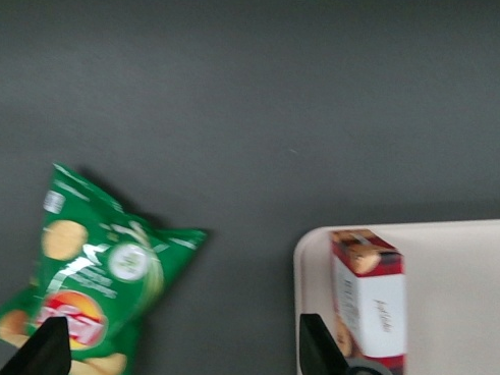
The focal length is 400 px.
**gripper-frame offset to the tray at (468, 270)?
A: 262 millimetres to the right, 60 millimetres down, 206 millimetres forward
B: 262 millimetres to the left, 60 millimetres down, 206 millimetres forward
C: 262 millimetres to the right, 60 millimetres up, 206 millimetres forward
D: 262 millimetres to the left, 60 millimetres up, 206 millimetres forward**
A

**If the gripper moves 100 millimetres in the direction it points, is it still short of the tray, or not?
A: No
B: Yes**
B

